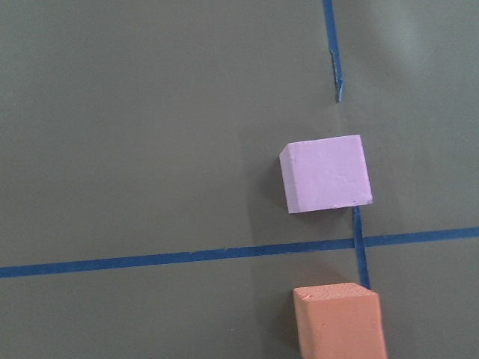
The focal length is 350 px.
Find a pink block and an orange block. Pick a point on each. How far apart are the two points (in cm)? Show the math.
Pink block: at (325, 171), depth ≈ 29.5 cm
Orange block: at (338, 315), depth ≈ 28.0 cm
Difference in the image plane ≈ 11.7 cm
Depth difference = 29.5 - 28.0 = 1.5 cm
Total distance = sqrt(difference in the image plane^2 + depth difference^2) = sqrt(11.7^2 + 1.5^2) = 11.8 cm
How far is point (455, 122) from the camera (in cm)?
36.4
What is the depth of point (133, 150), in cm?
35.3
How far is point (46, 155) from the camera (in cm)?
35.0
